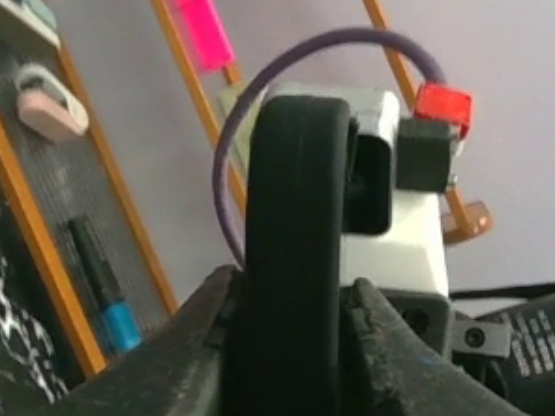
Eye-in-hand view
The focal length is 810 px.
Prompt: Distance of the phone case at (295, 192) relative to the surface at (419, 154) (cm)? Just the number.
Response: 13.9

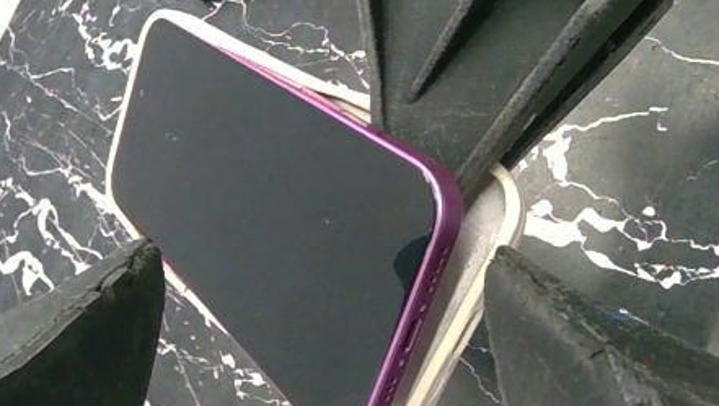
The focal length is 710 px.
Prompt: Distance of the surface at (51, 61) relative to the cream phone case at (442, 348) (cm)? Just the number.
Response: 49.2

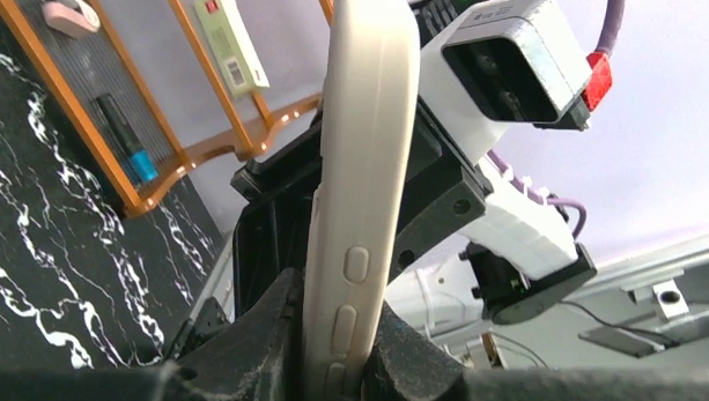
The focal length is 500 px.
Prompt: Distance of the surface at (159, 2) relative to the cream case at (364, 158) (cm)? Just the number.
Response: 70.9

